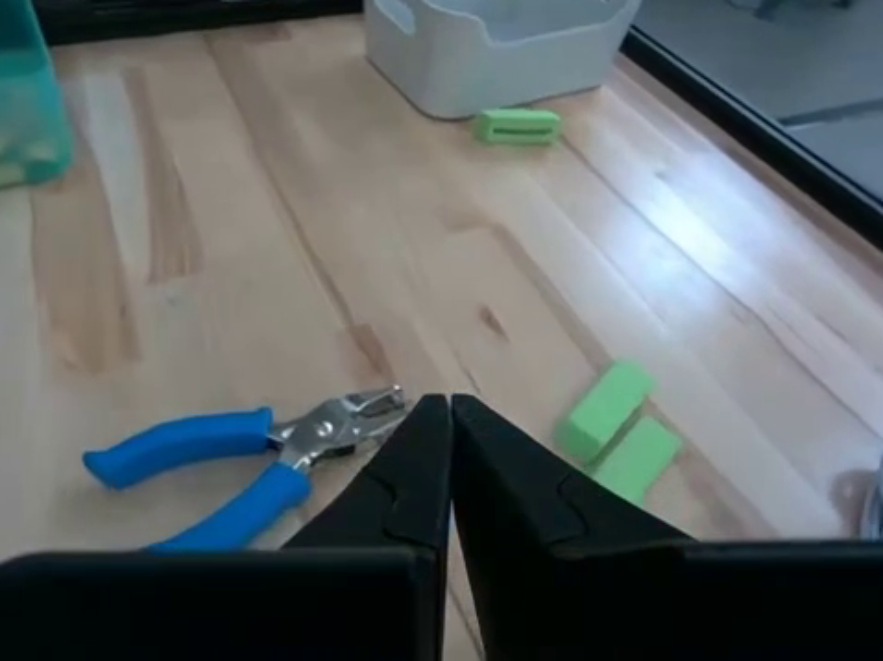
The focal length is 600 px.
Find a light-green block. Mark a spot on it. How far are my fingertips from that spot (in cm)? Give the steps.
Where the fingertips would meet: at (461, 425), depth ~ 10.9 cm
Light-green block: at (614, 399), depth ~ 28.3 cm
Ahead = object depth - fingertip depth = 28.3 - 10.9 = 17.4 cm
Right of the fingertips ~ 8.9 cm
Down from the fingertips ~ 1.8 cm
Total distance = sqrt(ahead**2 + right**2 + down**2) = sqrt(17.4**2 + 8.9**2 + 1.8**2) = 19.6 cm
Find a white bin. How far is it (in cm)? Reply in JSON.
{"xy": [473, 52], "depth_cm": 40.2}
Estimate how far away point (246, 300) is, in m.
0.316
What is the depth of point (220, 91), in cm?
44.6
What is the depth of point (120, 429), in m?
0.262
